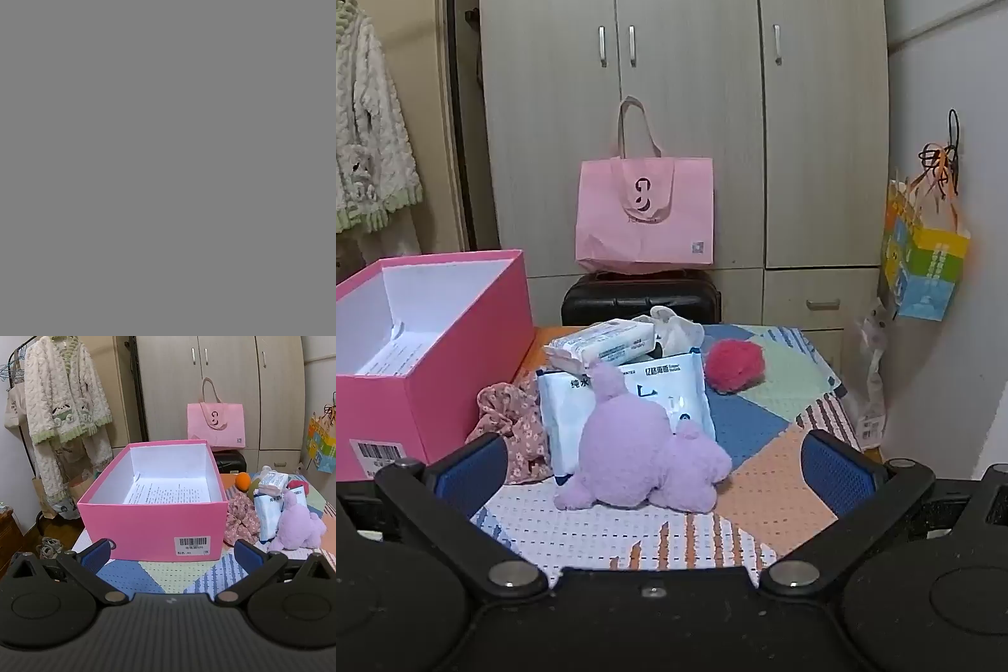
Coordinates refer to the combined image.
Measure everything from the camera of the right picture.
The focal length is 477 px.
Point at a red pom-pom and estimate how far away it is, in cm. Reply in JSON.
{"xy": [734, 367], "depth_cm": 43.3}
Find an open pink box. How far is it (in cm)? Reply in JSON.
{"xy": [342, 398], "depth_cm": 27.2}
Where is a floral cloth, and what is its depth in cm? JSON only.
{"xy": [511, 417], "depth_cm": 36.4}
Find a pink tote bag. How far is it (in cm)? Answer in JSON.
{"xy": [645, 212], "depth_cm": 106.3}
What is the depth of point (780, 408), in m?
0.41
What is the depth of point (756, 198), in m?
1.16
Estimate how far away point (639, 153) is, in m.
1.11
